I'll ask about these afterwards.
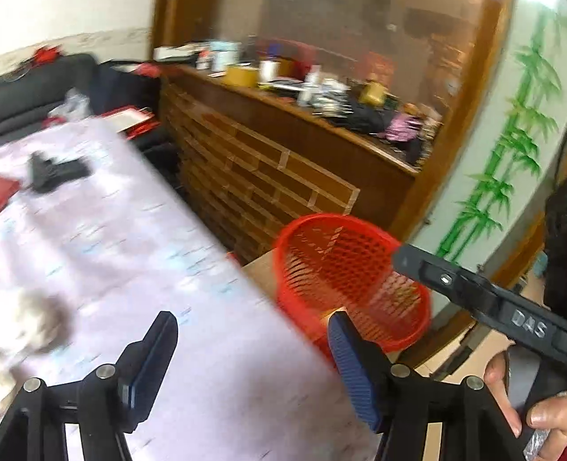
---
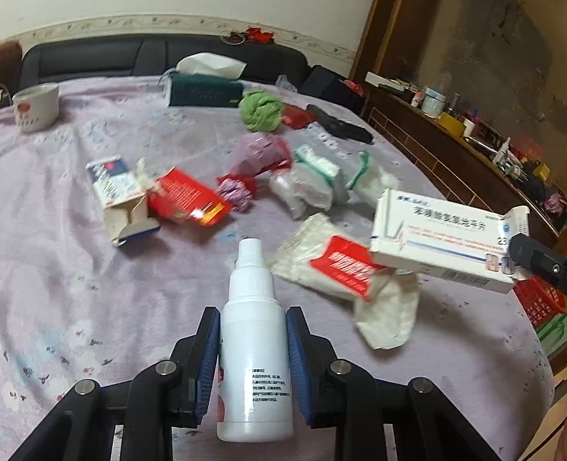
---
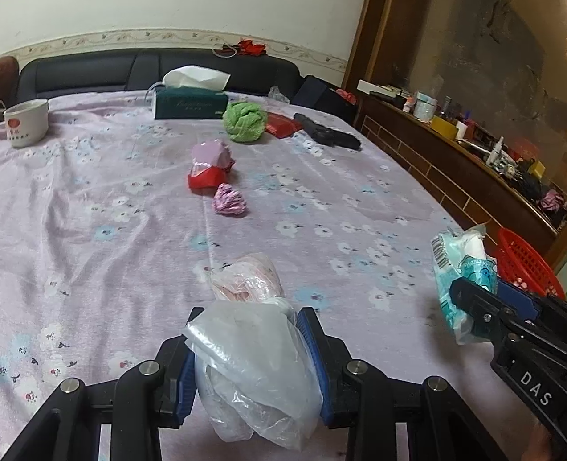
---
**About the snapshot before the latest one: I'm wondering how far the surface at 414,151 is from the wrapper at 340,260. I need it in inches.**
38.6 inches

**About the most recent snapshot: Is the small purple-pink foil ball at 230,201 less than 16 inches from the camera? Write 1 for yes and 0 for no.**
1

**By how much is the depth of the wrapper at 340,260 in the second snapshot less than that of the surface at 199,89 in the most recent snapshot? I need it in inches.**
11.0 inches

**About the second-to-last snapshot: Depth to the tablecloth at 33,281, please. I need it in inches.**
5.1 inches

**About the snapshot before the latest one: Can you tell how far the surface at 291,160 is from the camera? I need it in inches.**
10.6 inches

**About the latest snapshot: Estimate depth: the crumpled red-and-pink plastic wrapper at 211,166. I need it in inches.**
11.0 inches

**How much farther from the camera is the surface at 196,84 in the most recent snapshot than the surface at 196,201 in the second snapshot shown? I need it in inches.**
9.8 inches

